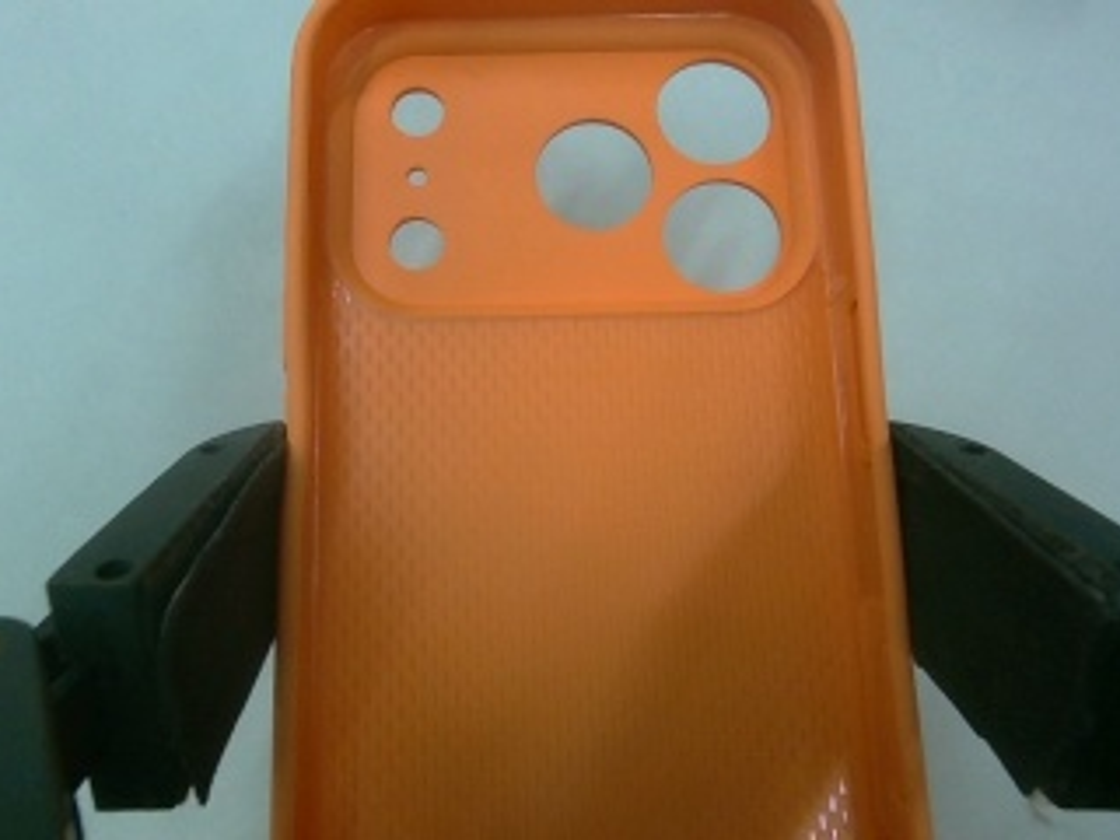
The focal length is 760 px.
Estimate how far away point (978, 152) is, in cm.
15.9
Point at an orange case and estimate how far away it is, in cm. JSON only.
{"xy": [596, 645], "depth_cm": 8.8}
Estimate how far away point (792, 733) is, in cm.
8.7
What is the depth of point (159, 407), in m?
0.142
